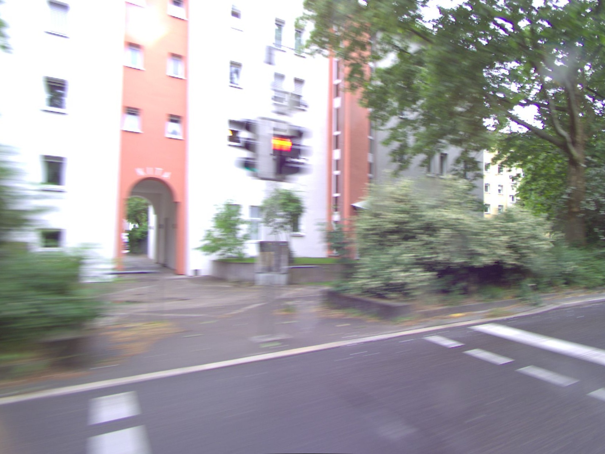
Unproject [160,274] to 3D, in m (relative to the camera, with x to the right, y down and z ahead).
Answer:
(-5.99, 1.92, 15.88)

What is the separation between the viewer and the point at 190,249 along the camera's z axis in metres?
16.5

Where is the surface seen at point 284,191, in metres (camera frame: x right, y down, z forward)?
(-0.67, -1.24, 13.60)

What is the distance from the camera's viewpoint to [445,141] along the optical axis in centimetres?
909

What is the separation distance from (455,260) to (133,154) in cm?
1402

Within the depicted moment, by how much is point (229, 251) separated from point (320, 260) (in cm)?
360

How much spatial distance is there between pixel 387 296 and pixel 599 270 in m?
6.89

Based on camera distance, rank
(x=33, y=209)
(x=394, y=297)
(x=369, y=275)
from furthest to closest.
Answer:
(x=369, y=275), (x=394, y=297), (x=33, y=209)

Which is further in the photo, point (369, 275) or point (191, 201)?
point (191, 201)

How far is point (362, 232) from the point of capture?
817cm

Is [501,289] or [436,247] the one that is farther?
[501,289]

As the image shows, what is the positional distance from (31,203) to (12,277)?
0.85 m

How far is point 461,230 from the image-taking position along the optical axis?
23.7 ft

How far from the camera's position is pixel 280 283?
7660 millimetres

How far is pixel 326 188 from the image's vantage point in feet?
65.1

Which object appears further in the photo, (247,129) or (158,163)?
(158,163)

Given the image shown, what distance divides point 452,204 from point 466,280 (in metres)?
1.56

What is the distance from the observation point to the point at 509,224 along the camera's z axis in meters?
7.77

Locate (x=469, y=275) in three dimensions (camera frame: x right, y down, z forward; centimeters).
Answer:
(344, 96, 758)

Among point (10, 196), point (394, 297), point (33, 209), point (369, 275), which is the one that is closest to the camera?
point (10, 196)

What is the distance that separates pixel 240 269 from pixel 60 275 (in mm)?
9437

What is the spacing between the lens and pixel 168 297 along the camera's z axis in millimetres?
10546

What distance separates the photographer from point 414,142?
929 centimetres
